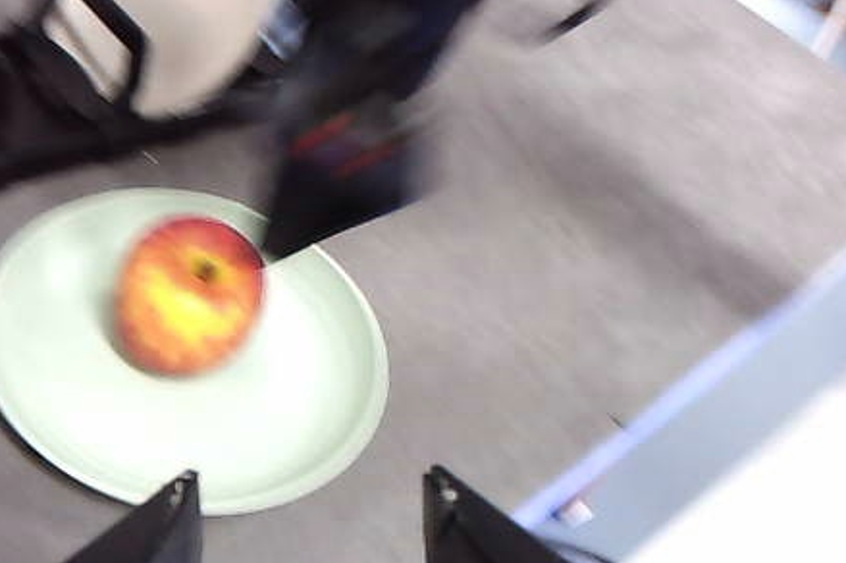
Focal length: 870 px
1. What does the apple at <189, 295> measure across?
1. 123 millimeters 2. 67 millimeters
2
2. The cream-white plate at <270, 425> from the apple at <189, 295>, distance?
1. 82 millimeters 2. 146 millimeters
1
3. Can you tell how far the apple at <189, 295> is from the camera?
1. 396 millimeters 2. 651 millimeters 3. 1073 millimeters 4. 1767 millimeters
1
